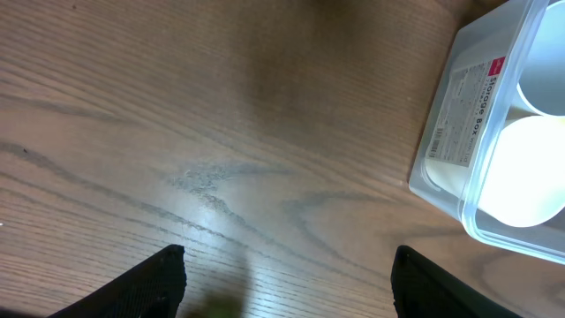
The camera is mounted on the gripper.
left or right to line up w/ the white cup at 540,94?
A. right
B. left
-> A. right
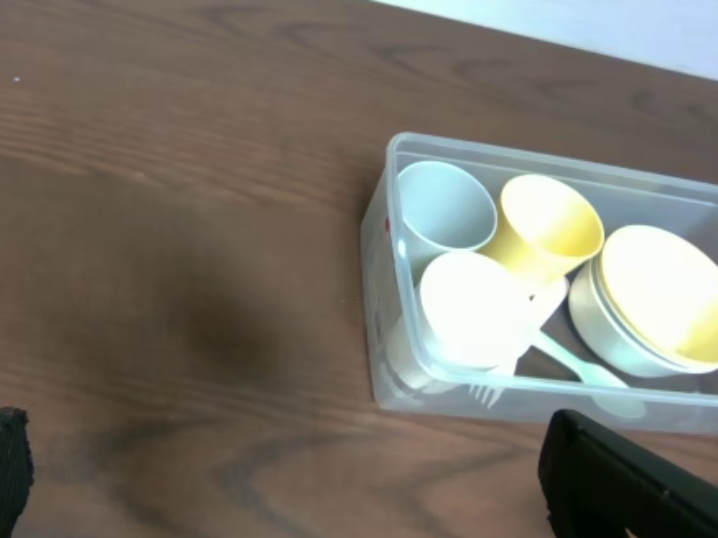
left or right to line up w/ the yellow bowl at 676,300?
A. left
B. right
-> B. right
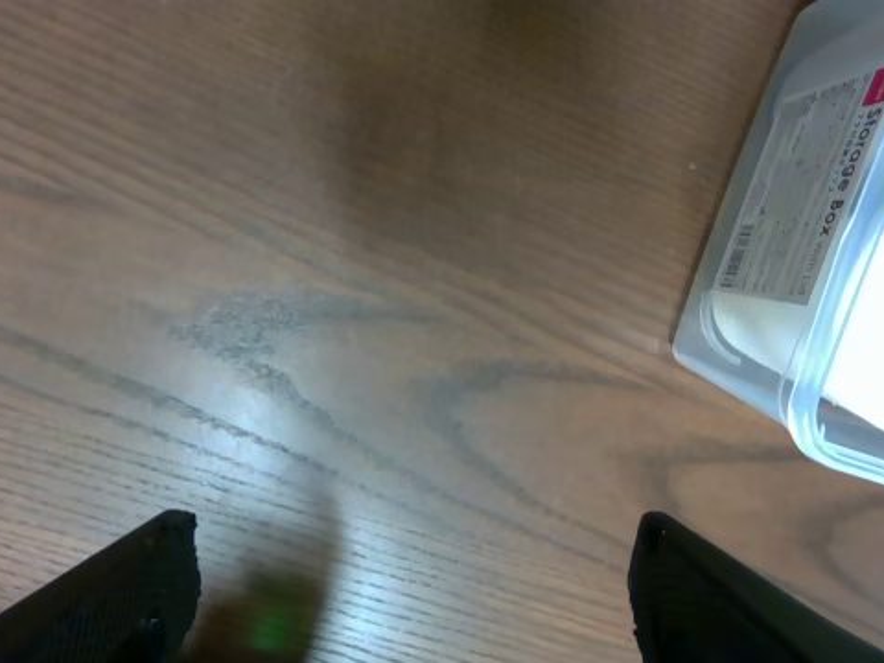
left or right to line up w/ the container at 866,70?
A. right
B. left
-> A. right
